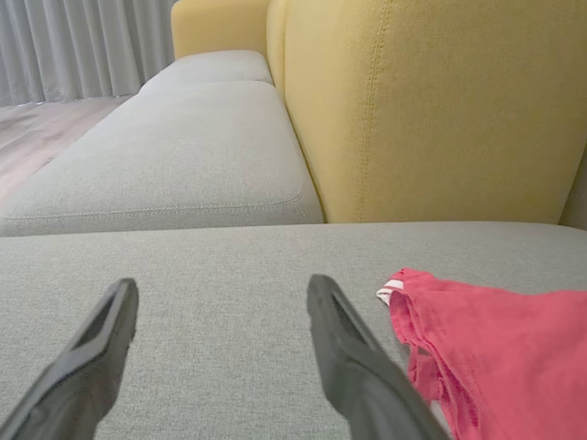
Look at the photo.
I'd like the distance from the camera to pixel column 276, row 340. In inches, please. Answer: Roughly 12 inches.
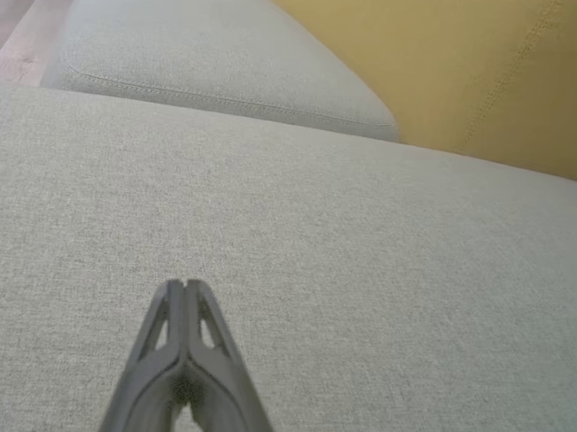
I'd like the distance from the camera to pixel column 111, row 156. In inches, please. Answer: Roughly 12 inches.
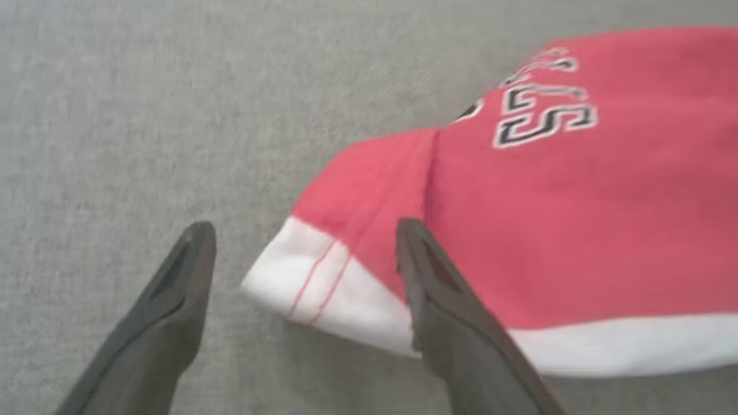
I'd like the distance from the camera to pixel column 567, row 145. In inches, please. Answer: Roughly 5 inches.
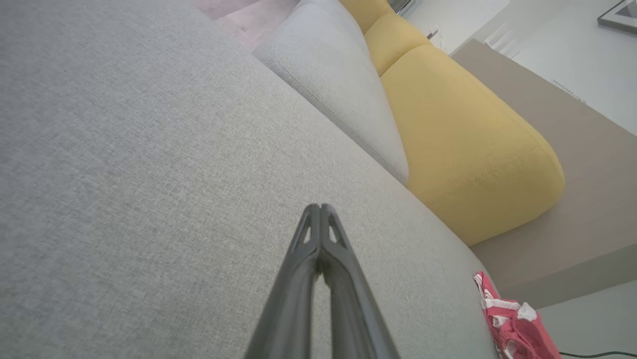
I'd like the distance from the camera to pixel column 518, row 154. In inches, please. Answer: Roughly 24 inches.
